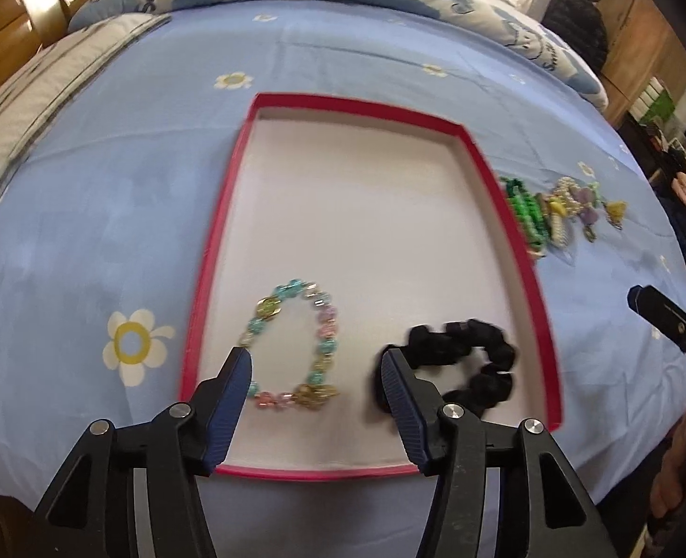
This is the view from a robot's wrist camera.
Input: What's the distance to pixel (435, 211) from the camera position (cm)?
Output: 22.2 cm.
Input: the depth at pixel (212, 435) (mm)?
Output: 68 mm.
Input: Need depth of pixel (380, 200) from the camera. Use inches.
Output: 8.5 in.
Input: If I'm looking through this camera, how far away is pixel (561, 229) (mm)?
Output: 234 mm.
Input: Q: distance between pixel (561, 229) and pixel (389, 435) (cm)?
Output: 25.7 cm.
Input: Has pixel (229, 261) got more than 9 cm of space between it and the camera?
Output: Yes.
